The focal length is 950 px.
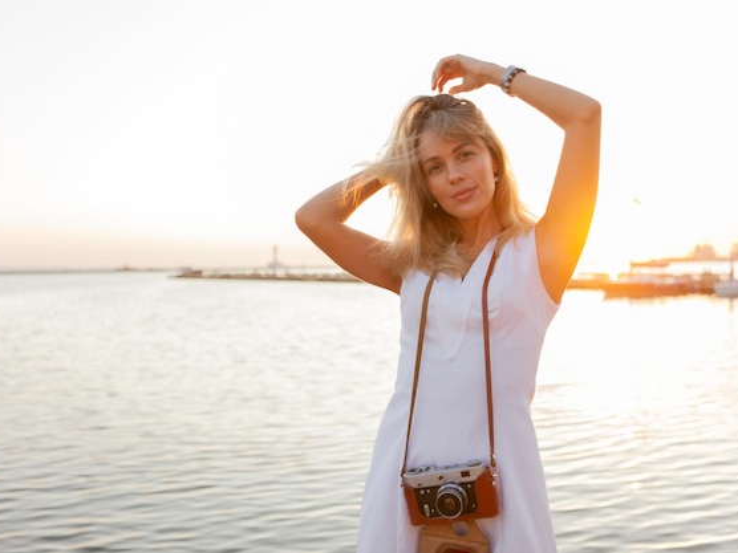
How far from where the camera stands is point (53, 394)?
16395 mm

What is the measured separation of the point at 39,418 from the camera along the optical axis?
13.4 metres

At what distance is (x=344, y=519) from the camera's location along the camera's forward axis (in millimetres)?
7725

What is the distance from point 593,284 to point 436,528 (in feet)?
259

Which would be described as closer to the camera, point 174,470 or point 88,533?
point 88,533

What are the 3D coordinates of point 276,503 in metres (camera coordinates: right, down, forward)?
(-0.79, 1.95, 8.20)

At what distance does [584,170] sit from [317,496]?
269 inches

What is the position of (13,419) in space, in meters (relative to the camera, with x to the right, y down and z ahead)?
(-5.00, 2.02, 13.36)

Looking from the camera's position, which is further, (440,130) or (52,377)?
(52,377)

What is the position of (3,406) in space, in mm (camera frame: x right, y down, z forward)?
(-5744, 2043, 14906)

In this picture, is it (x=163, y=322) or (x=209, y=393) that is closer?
(x=209, y=393)

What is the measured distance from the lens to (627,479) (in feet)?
29.1

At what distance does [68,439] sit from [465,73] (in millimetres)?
10345

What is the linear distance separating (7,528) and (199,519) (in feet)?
4.93

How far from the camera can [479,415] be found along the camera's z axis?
6.35 feet

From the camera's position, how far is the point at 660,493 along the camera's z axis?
822cm

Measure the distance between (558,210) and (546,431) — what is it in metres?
9.90

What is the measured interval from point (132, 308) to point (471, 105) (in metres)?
55.3

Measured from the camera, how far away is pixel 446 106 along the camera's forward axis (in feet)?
7.00

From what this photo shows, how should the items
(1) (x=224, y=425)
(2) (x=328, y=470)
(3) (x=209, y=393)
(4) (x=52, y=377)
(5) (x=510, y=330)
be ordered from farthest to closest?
(4) (x=52, y=377) → (3) (x=209, y=393) → (1) (x=224, y=425) → (2) (x=328, y=470) → (5) (x=510, y=330)

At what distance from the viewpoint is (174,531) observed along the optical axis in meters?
7.42

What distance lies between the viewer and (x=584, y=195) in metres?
1.99

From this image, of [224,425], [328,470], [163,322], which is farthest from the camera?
[163,322]
